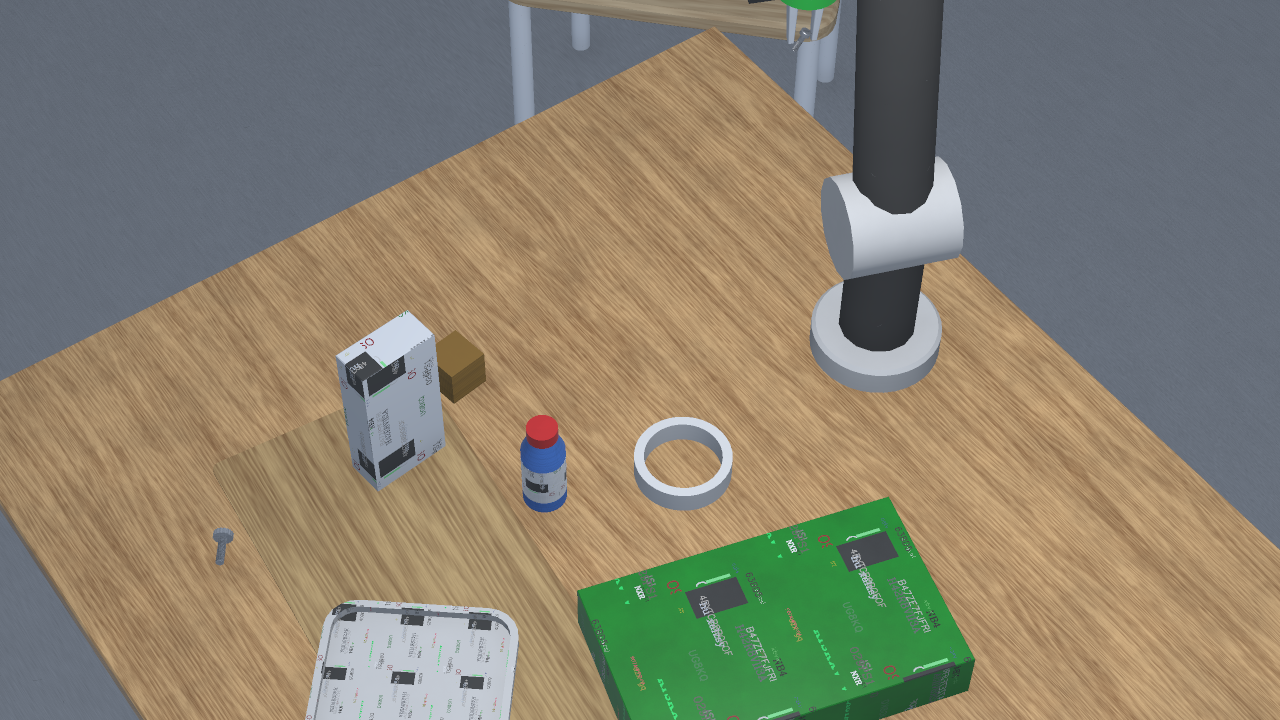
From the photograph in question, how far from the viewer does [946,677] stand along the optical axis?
2002mm

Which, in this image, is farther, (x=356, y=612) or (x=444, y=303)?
(x=444, y=303)

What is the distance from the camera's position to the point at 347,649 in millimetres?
2057

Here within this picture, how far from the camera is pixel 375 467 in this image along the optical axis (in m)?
2.142

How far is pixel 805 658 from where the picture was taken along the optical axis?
1994mm

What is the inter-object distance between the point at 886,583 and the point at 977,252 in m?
1.267

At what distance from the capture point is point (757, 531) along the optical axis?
2.149m

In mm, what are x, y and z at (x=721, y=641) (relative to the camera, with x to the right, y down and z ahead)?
(72, 250, 2005)

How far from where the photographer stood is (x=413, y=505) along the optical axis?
216.2 cm

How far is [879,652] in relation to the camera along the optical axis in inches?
78.68

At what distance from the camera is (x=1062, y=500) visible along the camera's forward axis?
2174 millimetres

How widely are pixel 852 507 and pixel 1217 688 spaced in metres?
0.366

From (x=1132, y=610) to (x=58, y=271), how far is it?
1.726 m

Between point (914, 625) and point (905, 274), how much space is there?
0.349 m

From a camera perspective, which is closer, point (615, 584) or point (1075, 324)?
point (615, 584)

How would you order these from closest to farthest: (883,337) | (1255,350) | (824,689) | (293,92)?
(824,689), (883,337), (1255,350), (293,92)

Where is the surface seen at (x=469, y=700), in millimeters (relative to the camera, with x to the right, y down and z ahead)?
(-153, 305, 2025)
